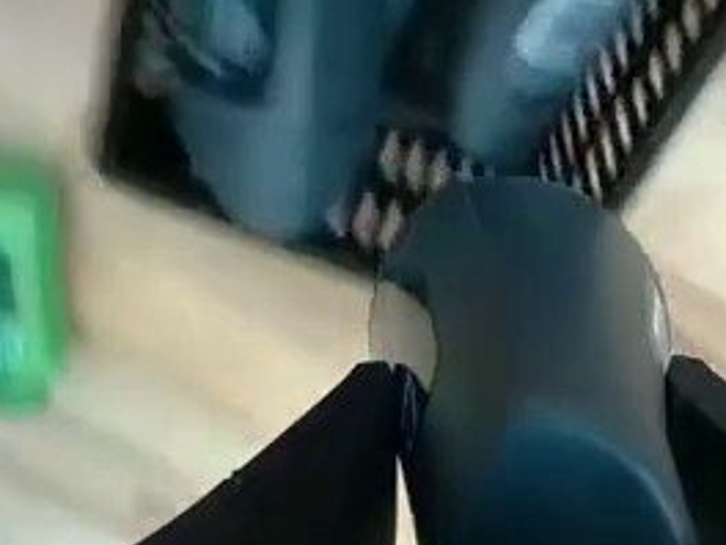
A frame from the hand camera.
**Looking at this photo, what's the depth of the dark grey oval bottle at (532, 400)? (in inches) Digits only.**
3.2

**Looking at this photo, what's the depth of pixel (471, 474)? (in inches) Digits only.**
3.2

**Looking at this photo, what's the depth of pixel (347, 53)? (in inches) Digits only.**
6.4

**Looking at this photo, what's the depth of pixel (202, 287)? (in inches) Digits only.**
11.9

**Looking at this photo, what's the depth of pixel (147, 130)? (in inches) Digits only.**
8.0

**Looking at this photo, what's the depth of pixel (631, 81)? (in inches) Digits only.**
7.4

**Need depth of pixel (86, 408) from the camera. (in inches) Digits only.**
14.0

